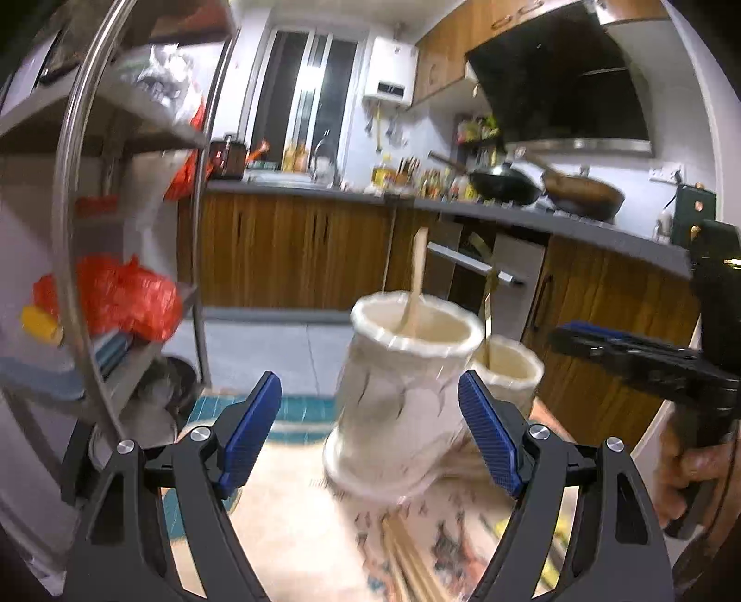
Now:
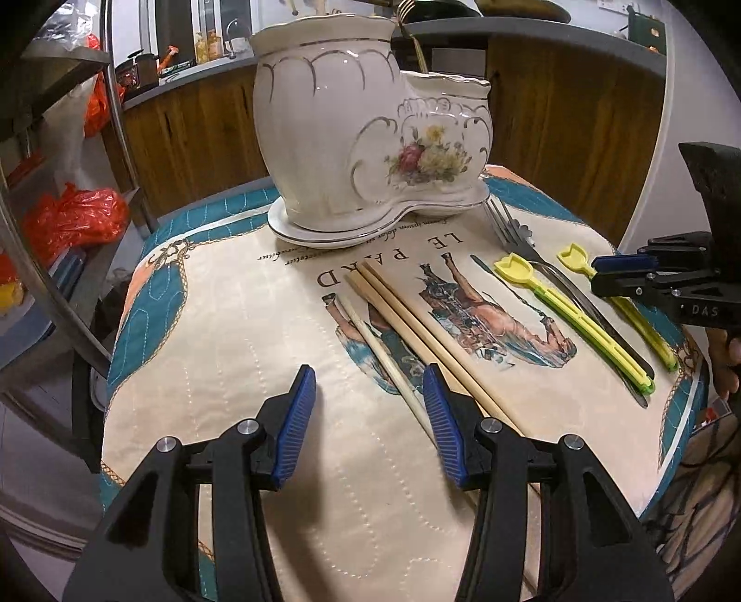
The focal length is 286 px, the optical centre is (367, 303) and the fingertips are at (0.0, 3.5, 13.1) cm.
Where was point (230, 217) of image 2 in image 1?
[288, 424]
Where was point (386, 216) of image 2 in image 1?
[423, 481]
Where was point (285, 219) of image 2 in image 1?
[339, 458]
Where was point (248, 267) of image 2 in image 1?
[298, 488]
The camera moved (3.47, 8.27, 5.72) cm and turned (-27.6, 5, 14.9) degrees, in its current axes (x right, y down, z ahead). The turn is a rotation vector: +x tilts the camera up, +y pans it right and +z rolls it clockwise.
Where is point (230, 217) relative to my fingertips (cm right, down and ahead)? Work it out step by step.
Match in image 1: (288, 424)
Lens distortion: too large to triangulate
Depth by eye ≈ 22.0 cm
Right of the camera ≈ -11.9 cm
Down from the camera ≈ -7.4 cm
Offset = (right, down, depth) - fingertips = (-11.9, -7.4, 22.0) - (0.0, 3.5, 13.1) = (-11.9, -10.9, 8.9) cm
Is that point where the fingertips would close? no
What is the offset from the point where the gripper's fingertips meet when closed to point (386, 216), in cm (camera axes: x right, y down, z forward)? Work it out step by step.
Match in image 1: (423, 481)
Lens distortion: too large to triangulate
Depth by eye ≈ 18.3 cm
Right of the camera ≈ 1.3 cm
Down from the camera ≈ -5.8 cm
Offset = (right, down, depth) - fingertips = (1.3, -5.8, 18.3) - (0.0, 3.5, 13.1) = (1.3, -9.3, 5.2) cm
Is that point where the fingertips would close? no
